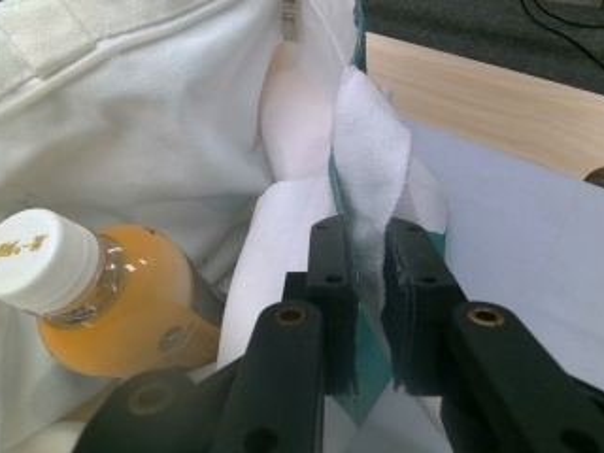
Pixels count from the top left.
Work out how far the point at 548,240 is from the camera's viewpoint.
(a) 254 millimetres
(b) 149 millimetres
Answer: (a)
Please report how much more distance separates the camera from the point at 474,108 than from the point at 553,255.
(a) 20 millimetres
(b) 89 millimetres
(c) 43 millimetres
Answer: (b)
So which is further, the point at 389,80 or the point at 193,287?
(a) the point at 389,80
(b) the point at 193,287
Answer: (a)
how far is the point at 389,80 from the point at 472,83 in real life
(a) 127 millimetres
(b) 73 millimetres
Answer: (b)
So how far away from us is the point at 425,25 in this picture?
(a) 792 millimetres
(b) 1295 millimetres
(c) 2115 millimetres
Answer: (b)
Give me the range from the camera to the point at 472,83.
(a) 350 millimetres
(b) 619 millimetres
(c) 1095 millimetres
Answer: (a)
